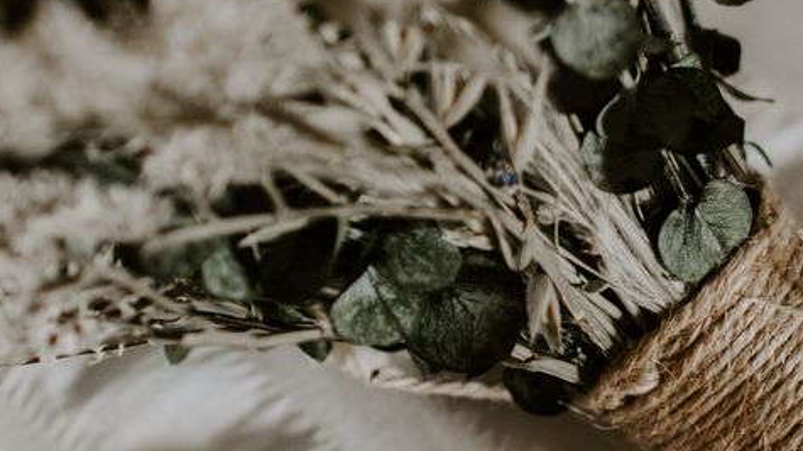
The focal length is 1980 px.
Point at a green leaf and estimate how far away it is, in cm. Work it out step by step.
Position in the image: (470, 318)
Edge pixels: (421, 360), (519, 276)
Span in pixels = √((519 - 421)² + (360 - 276)²) = 129 px
Real span ≈ 1.8 cm
Depth = focal length · real span / span in pixels = 1980 · 1.8 / 129 = 27.6 cm
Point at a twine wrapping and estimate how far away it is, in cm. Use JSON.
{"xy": [766, 382], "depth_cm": 29.9}
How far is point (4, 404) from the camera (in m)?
0.35
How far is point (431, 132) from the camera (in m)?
0.25
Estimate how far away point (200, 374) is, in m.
0.35
